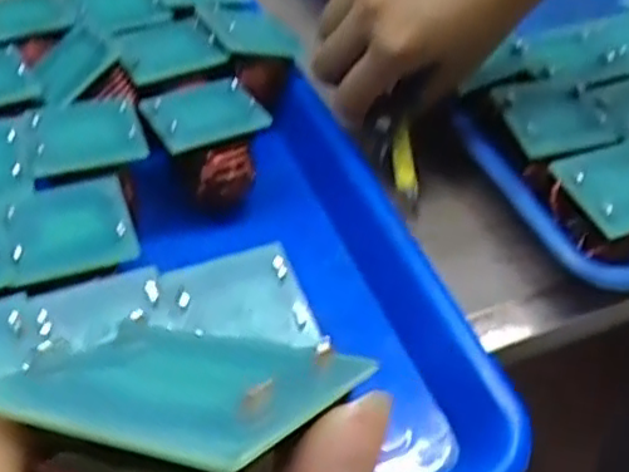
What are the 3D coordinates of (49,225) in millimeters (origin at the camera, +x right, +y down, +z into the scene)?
(-101, -4, 289)

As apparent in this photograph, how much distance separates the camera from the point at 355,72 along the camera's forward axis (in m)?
0.359

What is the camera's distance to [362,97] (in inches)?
14.48

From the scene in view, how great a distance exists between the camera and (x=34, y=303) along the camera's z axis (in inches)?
10.23

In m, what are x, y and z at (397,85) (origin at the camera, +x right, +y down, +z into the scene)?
(0.039, -0.070, 0.357)

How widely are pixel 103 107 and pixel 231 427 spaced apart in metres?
0.272

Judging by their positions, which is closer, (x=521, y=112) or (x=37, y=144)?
(x=37, y=144)

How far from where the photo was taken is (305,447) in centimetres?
10.8

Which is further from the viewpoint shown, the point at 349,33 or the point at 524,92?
the point at 524,92

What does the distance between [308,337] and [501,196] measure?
147 mm

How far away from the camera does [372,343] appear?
1.067 feet

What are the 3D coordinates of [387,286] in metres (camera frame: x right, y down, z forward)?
(0.031, 0.022, 0.328)

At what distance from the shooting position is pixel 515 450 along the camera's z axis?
0.855 ft

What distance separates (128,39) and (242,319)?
0.547ft

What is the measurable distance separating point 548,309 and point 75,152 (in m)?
0.219

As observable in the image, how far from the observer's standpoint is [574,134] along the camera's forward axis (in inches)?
14.18

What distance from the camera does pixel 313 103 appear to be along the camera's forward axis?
0.392 meters

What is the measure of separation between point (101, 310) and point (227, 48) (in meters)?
0.162

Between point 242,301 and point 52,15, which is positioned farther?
point 52,15

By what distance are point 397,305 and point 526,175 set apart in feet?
0.326

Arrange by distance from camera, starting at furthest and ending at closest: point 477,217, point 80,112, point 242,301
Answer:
point 477,217 → point 80,112 → point 242,301

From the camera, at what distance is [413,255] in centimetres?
32.4

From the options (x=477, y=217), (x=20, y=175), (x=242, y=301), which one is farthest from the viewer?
(x=477, y=217)
